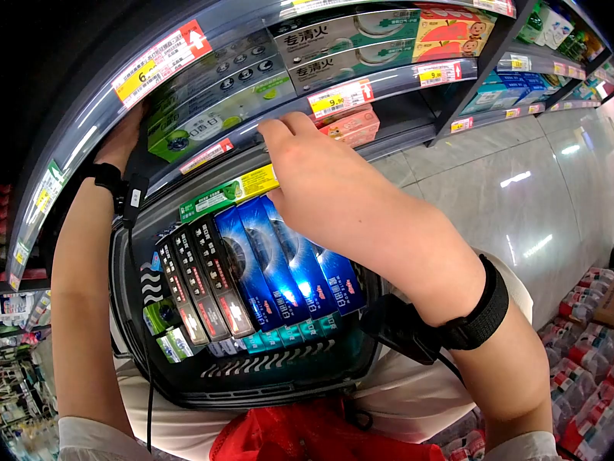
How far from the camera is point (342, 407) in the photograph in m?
0.276

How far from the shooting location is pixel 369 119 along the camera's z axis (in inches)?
18.64

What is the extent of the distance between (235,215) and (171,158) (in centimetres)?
14.9

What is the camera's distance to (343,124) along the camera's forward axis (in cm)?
48.1

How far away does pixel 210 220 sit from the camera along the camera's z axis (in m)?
0.317

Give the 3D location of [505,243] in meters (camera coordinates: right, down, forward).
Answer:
(0.688, 0.030, 0.602)

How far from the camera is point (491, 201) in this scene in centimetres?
61.7

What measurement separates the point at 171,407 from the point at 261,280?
0.318 metres

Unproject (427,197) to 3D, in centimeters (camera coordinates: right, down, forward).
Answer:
(35.9, -10.3, 63.9)

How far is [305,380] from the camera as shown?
281 mm

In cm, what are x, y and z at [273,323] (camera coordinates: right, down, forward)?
(-4.6, 12.5, 30.2)

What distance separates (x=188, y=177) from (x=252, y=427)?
429mm

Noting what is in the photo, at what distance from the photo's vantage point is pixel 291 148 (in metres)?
0.142

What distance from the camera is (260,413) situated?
296 millimetres

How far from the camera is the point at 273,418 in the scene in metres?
0.268
